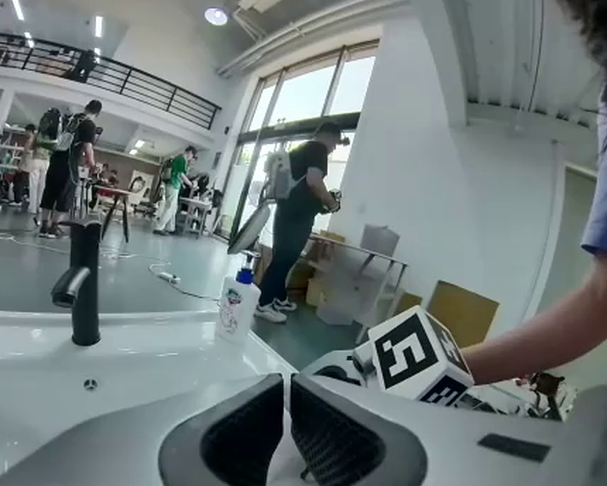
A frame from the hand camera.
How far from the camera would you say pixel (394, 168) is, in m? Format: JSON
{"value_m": 2.30}
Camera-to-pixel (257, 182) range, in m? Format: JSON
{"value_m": 3.95}
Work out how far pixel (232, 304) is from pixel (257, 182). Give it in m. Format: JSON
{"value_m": 3.89}
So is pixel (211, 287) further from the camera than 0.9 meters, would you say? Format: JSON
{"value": true}
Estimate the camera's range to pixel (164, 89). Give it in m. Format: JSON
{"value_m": 4.03}
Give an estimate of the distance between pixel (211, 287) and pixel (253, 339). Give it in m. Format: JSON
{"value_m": 1.65}
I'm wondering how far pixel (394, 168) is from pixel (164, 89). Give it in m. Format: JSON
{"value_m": 5.45}
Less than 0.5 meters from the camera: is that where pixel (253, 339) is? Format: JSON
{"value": true}
